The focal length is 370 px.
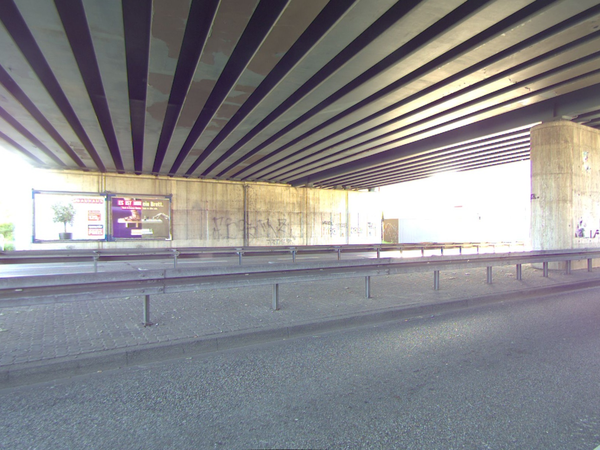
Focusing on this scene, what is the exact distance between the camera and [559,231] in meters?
12.4

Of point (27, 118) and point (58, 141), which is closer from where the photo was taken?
point (27, 118)

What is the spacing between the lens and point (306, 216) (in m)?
30.4

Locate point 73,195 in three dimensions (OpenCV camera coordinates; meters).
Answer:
(-13.44, -1.66, 21.52)

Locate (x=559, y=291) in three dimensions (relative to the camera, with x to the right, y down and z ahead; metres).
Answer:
(5.85, 1.45, 8.53)

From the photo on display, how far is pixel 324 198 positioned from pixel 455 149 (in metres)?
13.5

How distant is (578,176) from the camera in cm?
1290

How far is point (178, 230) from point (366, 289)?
65.8ft

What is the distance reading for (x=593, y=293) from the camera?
8.58m

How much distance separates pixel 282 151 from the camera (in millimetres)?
18531

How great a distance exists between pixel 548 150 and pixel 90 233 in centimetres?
2313

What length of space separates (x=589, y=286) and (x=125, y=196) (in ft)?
75.5

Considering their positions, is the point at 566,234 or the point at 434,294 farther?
the point at 566,234

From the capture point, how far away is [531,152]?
12889 millimetres

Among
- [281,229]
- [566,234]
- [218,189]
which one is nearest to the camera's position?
[566,234]

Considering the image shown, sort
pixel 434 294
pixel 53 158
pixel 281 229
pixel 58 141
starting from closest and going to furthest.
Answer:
pixel 434 294 < pixel 58 141 < pixel 53 158 < pixel 281 229

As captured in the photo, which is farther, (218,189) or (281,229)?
(281,229)

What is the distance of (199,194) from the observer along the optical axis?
84.0 feet

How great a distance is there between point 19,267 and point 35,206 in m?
9.01

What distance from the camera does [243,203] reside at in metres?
27.4

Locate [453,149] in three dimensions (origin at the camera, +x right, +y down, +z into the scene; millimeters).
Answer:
(7994, -3808, 19606)

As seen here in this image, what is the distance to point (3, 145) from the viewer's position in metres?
16.5

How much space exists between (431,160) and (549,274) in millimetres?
13098
